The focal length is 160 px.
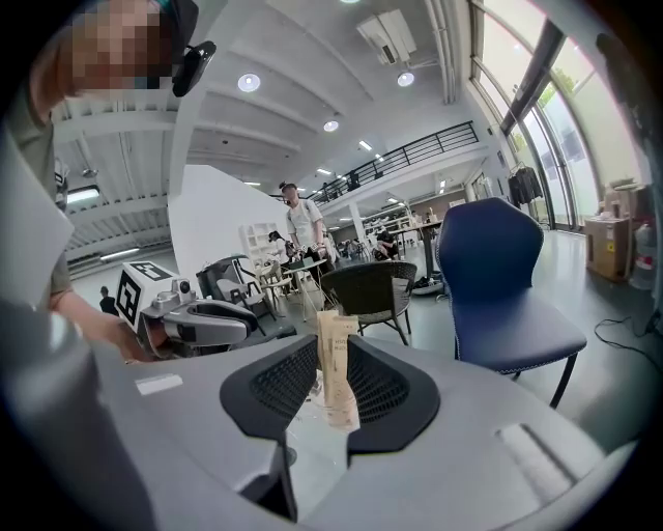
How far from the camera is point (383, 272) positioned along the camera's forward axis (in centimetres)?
64.5

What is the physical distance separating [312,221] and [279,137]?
5.55 meters

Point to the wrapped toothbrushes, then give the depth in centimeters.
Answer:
(337, 374), 25.8 centimeters

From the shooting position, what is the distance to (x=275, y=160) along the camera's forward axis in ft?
19.94

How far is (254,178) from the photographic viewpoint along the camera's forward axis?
669.1 centimetres

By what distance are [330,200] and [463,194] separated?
21.339 feet

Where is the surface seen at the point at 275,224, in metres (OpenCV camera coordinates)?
(-1.667, -1.067, 4.341)

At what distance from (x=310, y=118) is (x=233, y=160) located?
3.45 metres

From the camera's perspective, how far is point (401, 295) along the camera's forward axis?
35.48 inches

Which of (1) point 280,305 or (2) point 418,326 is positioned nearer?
(2) point 418,326

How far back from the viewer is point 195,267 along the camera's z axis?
2151 millimetres

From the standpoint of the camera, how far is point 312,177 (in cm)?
711.2

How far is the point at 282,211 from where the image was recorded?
4.79m

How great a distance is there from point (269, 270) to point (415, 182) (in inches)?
229.16

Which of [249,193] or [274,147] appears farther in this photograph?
[274,147]

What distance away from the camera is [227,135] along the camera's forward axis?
12.866ft

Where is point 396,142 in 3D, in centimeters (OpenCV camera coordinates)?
(230.5, -429.4, 465.6)

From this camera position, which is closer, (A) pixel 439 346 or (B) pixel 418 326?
(A) pixel 439 346
